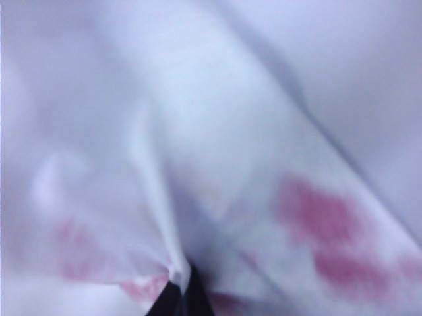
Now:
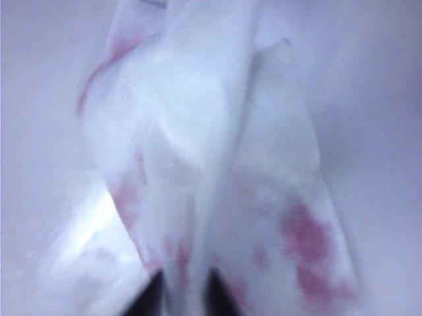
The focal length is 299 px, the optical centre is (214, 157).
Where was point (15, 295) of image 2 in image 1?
out of view
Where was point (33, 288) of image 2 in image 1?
out of view
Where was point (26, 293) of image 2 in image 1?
out of view
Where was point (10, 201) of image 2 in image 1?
out of view
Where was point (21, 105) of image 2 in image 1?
out of view
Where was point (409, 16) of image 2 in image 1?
out of view
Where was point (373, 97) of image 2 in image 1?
out of view
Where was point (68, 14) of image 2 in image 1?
out of view
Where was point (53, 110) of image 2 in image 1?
out of view
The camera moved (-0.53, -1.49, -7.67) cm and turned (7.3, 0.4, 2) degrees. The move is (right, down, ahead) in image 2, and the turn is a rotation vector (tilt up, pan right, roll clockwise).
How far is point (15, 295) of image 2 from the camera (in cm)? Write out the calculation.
Same point in image 1: out of view, so can't triangulate
Depth ≈ 18.2 cm
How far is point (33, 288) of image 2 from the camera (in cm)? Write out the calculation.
Same point in image 1: out of view, so can't triangulate
Depth ≈ 17.9 cm
